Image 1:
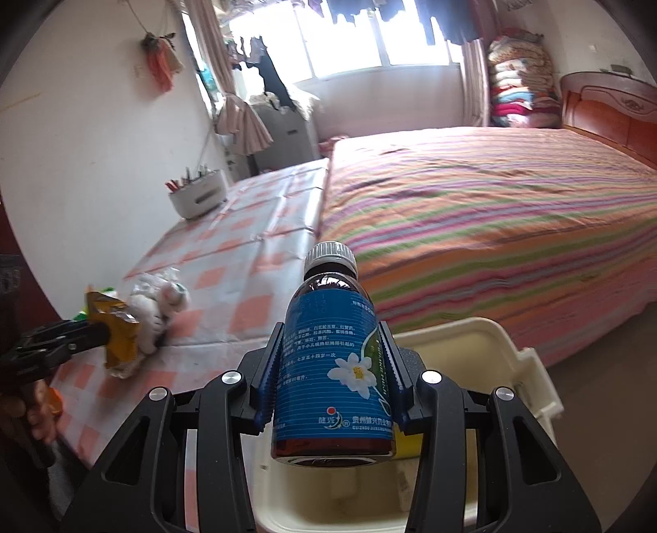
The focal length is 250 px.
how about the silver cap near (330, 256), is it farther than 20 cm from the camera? no
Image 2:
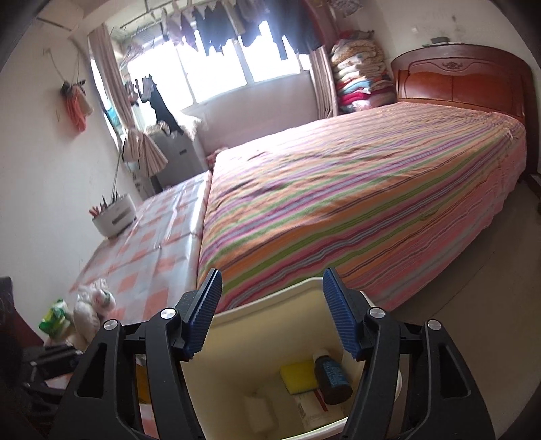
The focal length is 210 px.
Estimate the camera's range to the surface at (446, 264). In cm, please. 48.1
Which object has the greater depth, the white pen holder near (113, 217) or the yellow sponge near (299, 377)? white pen holder
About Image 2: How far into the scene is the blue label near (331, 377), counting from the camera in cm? 22.7
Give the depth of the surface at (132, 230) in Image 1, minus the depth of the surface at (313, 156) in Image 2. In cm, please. 12.6
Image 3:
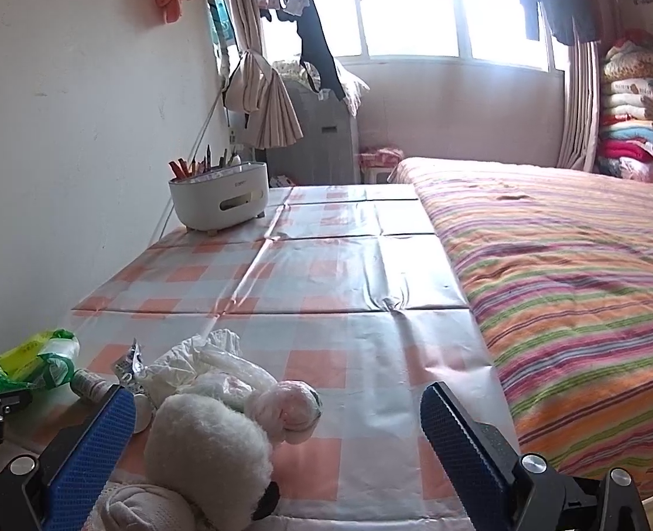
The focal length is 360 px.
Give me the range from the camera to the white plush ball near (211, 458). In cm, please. 17.1
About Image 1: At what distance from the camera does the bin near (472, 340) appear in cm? 20.1
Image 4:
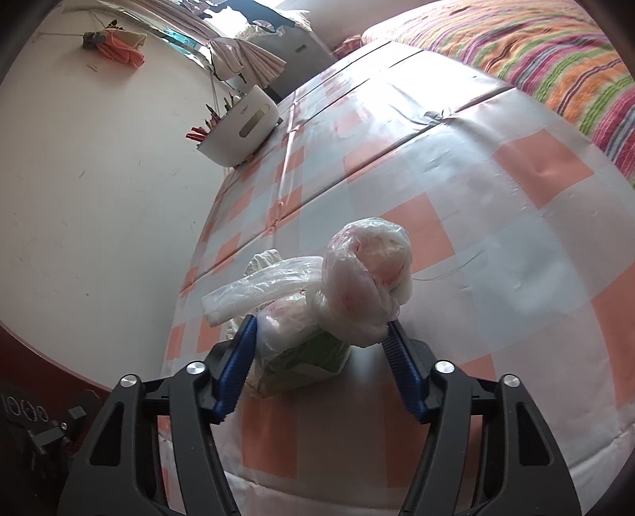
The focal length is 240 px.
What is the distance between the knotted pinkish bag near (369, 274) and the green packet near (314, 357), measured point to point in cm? 5.3
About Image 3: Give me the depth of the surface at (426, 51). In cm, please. 229.7
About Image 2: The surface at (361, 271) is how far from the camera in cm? 37.7
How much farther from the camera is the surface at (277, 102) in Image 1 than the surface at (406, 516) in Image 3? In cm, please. 145.3
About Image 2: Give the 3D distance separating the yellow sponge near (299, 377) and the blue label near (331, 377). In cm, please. 7.1
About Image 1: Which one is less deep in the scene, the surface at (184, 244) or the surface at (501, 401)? surface at (501, 401)
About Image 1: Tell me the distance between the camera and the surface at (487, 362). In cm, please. 19.3
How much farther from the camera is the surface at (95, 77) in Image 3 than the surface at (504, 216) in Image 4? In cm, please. 60.4
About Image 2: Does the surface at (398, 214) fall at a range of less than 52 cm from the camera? yes
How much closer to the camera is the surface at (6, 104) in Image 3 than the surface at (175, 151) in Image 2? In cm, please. 150.7
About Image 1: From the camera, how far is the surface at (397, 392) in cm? 7.3
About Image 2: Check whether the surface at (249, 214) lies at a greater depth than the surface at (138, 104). no
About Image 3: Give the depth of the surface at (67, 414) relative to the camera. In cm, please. 25.7
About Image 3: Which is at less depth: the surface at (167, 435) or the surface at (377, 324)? surface at (167, 435)
